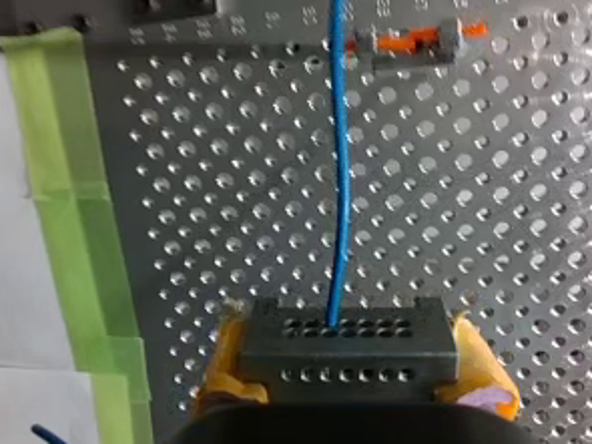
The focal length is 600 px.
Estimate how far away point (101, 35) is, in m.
0.346
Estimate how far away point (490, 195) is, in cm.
34.0
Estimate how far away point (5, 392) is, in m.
0.432
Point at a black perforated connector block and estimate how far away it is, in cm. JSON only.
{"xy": [380, 358], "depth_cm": 11.5}
